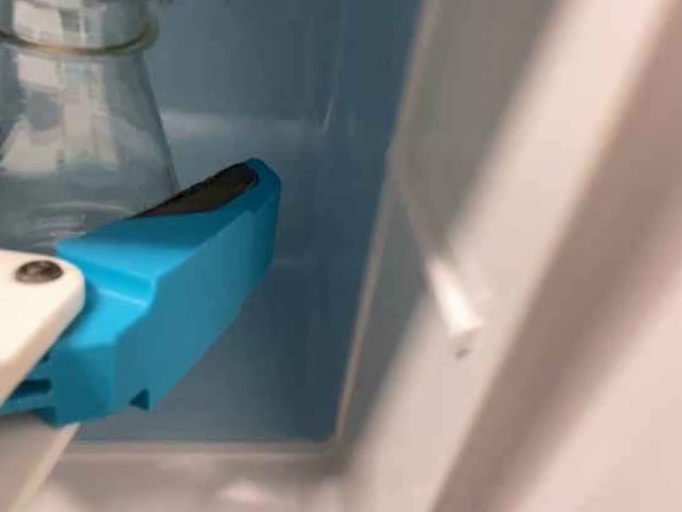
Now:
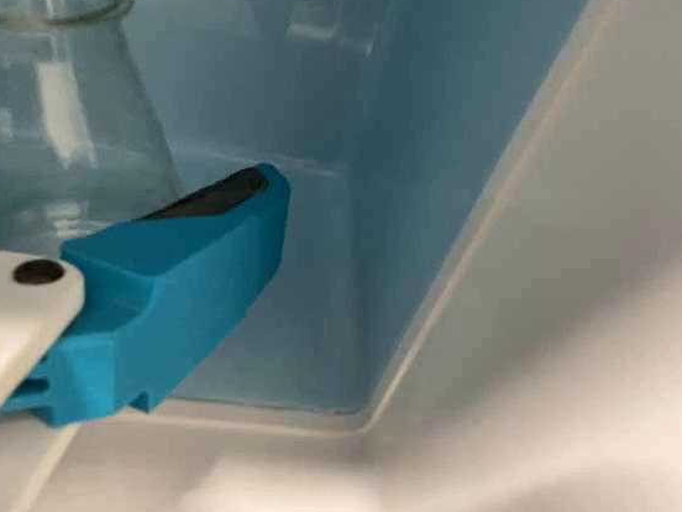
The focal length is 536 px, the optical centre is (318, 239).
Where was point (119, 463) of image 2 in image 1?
[161, 490]
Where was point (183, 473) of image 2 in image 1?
[206, 494]
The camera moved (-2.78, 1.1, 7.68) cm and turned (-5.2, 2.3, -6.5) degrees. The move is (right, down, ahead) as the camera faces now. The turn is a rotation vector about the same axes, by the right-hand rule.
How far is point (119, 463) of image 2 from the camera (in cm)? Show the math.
Match in image 1: (161, 490)
Lens distortion: small
Corrected for the turn = (161, 490) rotated by (5.2, -2.3, 6.5) degrees = (119, 416)
Disparity in y = 416 - 463 = -47 px
Pixels from centre = 416 - 239 = 177 px
Depth = (focal length * move down - pixels from centre * move ahead) / disparity = (536 * 1.1 - 177 * 7.68) / (-47) = (589.6 - 1359.36) / (-47) = -769.76 / (-47) = 16.4 cm
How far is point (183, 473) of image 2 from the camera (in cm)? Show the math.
Match in image 1: (206, 494)
Lens distortion: small
Corrected for the turn = (206, 494) rotated by (5.2, -2.3, 6.5) degrees = (163, 424)
Disparity in y = 424 - 473 = -49 px
Pixels from centre = 424 - 239 = 185 px
Depth = (focal length * move down - pixels from centre * move ahead) / disparity = (536 * 1.1 - 185 * 7.68) / (-49) = (589.6 - 1420.8) / (-49) = -831.2 / (-49) = 17.0 cm
